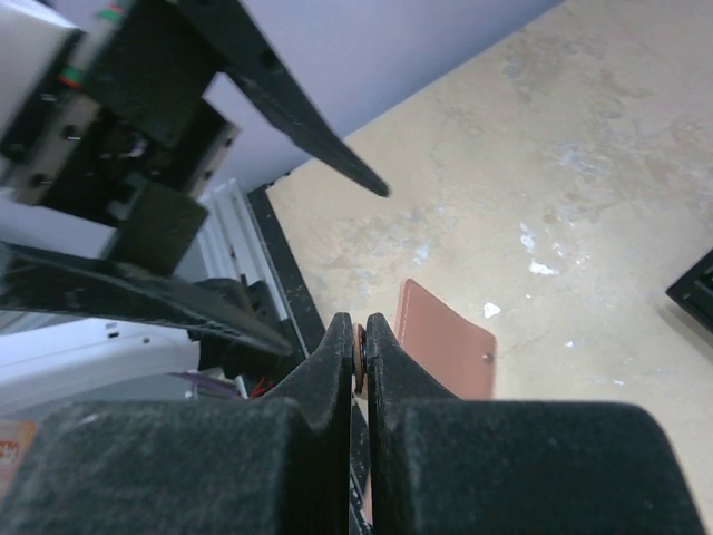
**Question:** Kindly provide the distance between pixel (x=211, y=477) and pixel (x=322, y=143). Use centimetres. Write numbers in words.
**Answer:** eighteen centimetres

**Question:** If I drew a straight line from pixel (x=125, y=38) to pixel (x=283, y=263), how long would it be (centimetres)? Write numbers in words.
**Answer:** forty-seven centimetres

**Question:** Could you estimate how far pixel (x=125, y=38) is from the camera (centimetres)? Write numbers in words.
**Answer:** fourteen centimetres

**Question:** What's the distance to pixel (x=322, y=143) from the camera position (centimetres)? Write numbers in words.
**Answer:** nineteen centimetres

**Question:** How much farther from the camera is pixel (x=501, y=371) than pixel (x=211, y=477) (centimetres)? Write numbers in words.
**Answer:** forty-two centimetres

